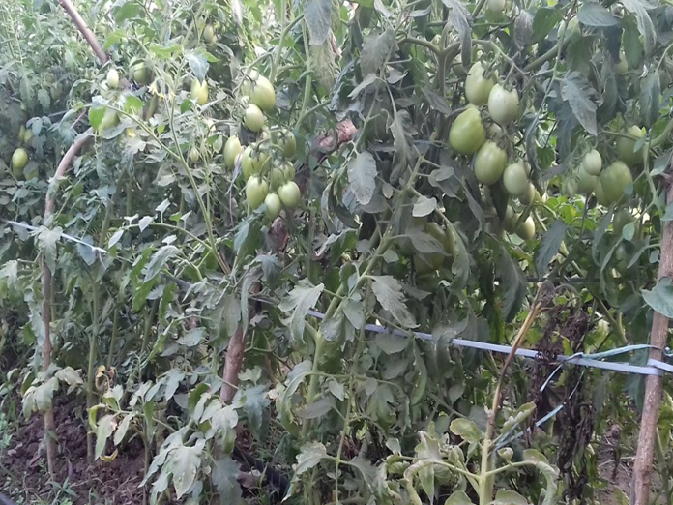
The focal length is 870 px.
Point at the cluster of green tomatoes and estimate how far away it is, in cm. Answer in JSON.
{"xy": [263, 152], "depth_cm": 124.3}
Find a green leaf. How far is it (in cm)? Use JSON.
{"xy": [511, 284], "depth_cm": 119.8}
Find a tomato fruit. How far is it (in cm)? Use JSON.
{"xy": [467, 132], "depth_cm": 112.2}
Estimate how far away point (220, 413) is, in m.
1.245
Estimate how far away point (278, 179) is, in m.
1.227
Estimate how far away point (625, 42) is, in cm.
106.5
